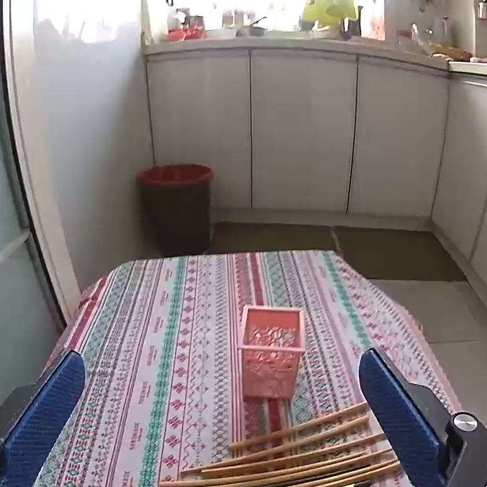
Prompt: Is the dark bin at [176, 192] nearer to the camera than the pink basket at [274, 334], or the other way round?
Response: The pink basket.

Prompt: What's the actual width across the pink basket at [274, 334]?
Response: 0.070 meters.

